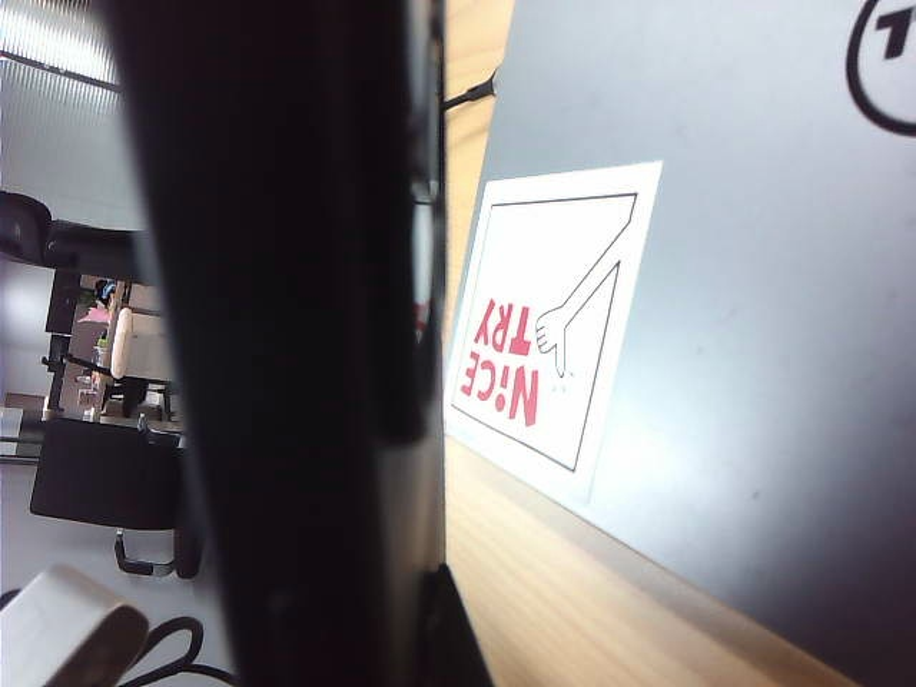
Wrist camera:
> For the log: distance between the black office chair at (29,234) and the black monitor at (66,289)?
about 3759 mm
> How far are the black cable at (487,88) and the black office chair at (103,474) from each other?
about 2686 mm
